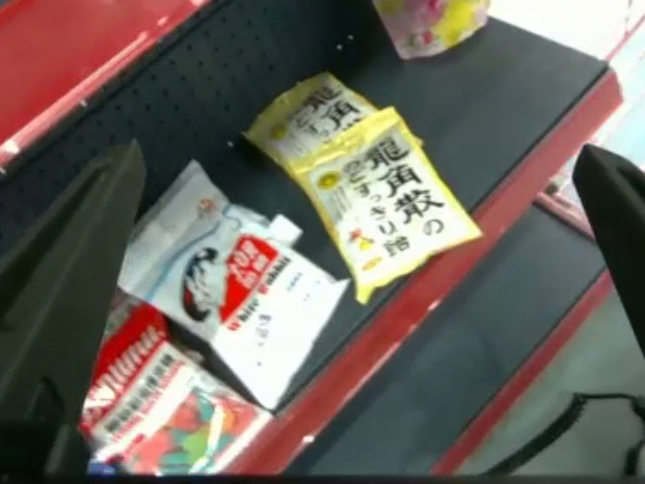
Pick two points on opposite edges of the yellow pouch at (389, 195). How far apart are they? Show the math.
Actual span ~ 12.1 cm
Opposite edges: (329, 231), (432, 171)
Span in the image = sqrt((432 - 329)**2 + (231 - 171)**2) = 119 px
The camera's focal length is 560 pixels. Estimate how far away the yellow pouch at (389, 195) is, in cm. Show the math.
Depth = focal length * actual span / span in the image = 560 * 12.1 / 119 = 56.9 cm
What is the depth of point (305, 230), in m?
0.60
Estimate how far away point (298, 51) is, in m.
0.70
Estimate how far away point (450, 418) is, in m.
0.83
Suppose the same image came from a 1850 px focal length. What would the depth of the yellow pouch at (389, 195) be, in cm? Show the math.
Depth = focal length * actual span / span in the image = 1850 * 12.1 / 119 = 188.1 cm
